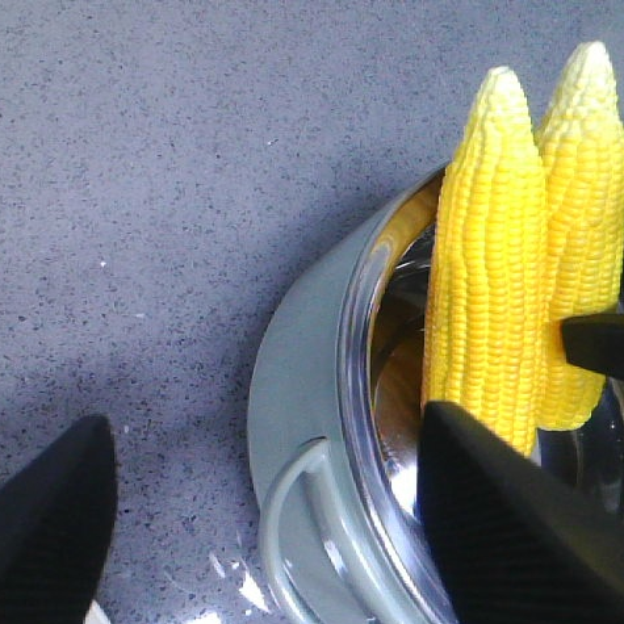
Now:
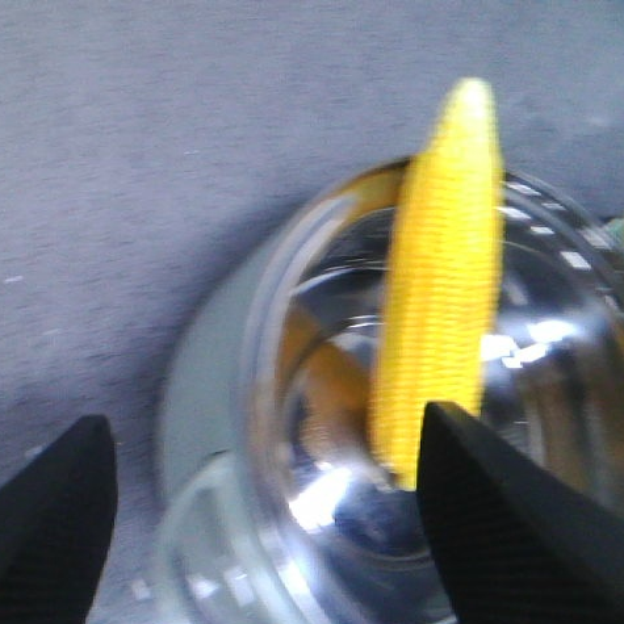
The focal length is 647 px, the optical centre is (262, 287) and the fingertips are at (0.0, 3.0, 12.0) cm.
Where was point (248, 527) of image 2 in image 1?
[349, 510]
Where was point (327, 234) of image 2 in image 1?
[412, 227]
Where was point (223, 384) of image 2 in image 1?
[318, 370]
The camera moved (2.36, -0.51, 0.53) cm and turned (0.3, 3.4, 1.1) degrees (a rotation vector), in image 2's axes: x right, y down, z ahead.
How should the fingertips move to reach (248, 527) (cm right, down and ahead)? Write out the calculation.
In image 1: (349, 510)
Lens distortion: small
Without the rotation = (349, 510) rotated by (-0.3, -3.4, -1.1) degrees = (315, 511)
Shift in x = 315 - 248 = 67 px
Pixels from centre = 315 - 262 = 53 px
Depth = (focal length * move right - pixels from centre * move ahead) / shift = (647 * 2.36 - 53 * 0.53) / 67 = (1526.92 - 28.09) / 67 = 1498.83 / 67 = 22.4 cm
Right of the camera = (x - centre x) * depth / focal length = (248 - 262) * 22.4 / 647 = -0.5 cm
Down from the camera = (y - centre y) * depth / focal length = (527 - 287) * 22.4 / 647 = 8.3 cm
Offset = (right, down, depth) - fingertips = (-0.5, 8.3, 22.4) - (0.0, 3.0, 12.0) = (-0.5, 5.3, 10.4) cm
Between the fingers? no
